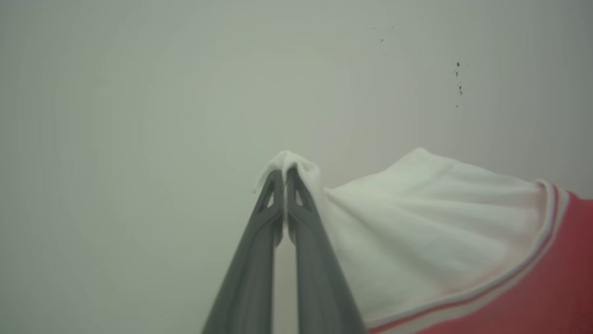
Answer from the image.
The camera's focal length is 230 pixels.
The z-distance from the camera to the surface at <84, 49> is 32 centimetres.
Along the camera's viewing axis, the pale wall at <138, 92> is 33 centimetres out.
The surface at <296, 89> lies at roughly 35 centimetres from the camera.
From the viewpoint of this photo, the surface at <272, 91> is 35 centimetres away.
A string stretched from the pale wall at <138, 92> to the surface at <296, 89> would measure 24 centimetres.
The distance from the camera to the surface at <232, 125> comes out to 35 centimetres.
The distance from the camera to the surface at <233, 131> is 35 centimetres.
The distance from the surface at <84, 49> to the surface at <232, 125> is 24 centimetres.
